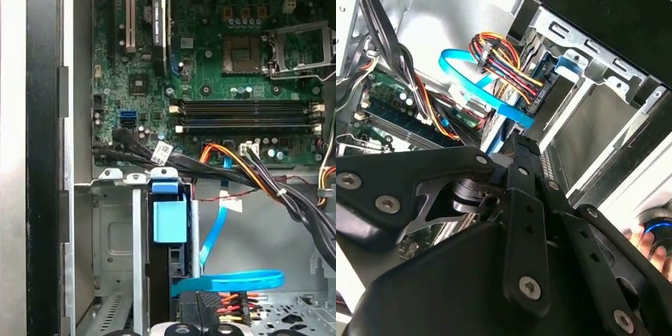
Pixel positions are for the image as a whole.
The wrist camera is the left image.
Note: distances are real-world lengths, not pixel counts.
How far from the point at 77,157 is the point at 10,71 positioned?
159mm

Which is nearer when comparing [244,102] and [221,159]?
[221,159]

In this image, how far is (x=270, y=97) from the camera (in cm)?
36.3

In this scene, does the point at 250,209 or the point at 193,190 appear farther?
the point at 250,209

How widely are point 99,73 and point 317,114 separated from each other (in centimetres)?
23.0

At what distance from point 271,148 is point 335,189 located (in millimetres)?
76

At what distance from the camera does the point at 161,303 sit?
218 millimetres

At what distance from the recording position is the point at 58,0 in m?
0.211

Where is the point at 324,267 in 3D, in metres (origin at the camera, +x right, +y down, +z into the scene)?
(0.146, 0.092, 0.311)

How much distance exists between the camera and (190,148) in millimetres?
360

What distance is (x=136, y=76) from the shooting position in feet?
1.195

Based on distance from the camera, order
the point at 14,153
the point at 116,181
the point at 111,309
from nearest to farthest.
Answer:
the point at 116,181, the point at 111,309, the point at 14,153

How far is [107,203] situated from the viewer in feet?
1.222

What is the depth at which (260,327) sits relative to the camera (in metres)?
0.303

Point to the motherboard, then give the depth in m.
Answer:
[247, 59], 0.364 m

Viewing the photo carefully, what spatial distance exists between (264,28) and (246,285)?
27.6 cm

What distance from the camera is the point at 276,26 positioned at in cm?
36.5

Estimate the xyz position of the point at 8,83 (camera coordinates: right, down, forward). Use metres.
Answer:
(-0.179, -0.095, 0.386)
